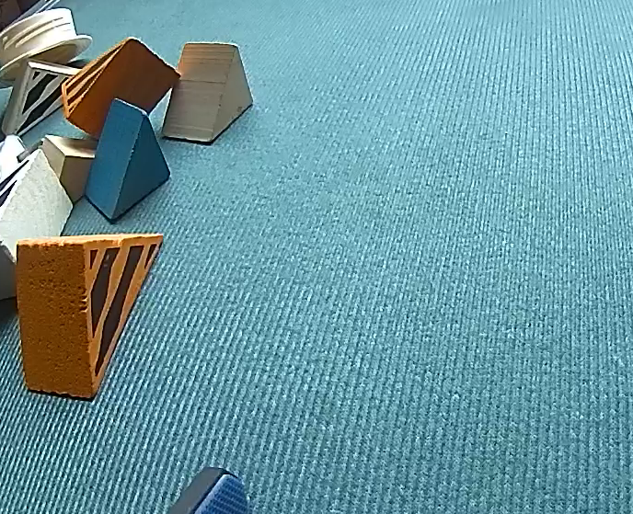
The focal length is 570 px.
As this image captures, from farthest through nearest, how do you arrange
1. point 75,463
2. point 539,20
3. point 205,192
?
point 539,20 > point 205,192 > point 75,463

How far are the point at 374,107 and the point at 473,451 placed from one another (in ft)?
0.448

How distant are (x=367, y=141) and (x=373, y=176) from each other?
20mm

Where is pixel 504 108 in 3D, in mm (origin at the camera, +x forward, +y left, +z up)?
(191, -65, 54)

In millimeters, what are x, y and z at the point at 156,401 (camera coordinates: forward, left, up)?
(141, 43, -36)

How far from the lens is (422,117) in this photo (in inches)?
7.70

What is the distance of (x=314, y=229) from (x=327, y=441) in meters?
0.067

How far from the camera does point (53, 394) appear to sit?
0.495ft

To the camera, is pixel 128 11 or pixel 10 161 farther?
pixel 128 11

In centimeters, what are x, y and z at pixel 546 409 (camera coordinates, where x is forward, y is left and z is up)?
(11.4, -5.0, -3.4)

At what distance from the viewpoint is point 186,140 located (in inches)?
8.65

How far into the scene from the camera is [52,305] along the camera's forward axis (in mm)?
148

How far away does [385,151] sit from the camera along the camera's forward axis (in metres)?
0.186

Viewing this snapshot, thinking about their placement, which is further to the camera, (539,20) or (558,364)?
(539,20)

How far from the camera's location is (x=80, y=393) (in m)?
0.147

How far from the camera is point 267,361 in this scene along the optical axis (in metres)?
0.141

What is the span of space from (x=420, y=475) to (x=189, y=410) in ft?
0.198

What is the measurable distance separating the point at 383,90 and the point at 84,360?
144 mm

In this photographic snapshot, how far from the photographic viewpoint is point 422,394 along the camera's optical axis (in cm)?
12.4

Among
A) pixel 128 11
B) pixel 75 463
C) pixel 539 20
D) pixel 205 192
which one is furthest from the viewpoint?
pixel 128 11

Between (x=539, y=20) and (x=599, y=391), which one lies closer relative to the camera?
(x=599, y=391)

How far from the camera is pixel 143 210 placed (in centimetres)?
19.6

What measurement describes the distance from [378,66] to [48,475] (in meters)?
0.192
